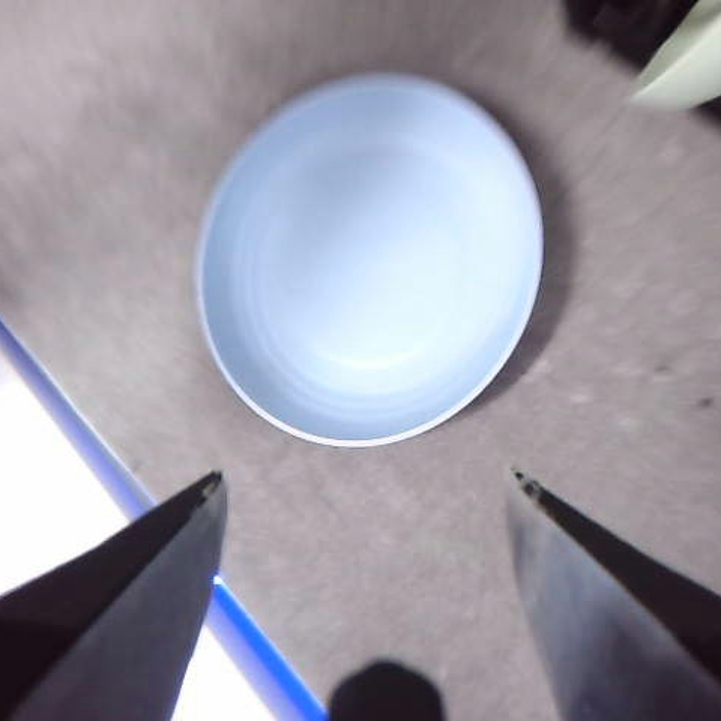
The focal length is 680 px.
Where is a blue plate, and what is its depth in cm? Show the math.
Pixel: (368, 256)
Opposite edges: (236, 394), (501, 130)
Span in the image = √((501 − 236)² + (394 − 130)²) = 374 px
Real span ≈ 19.8 cm
Distance = focal length × real span / span in the image = 680 × 19.8 / 374 = 36.0 cm
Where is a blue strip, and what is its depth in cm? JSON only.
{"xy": [111, 467], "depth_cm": 43.9}
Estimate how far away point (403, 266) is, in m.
0.376
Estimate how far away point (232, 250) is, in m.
0.401
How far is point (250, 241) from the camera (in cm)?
40.3
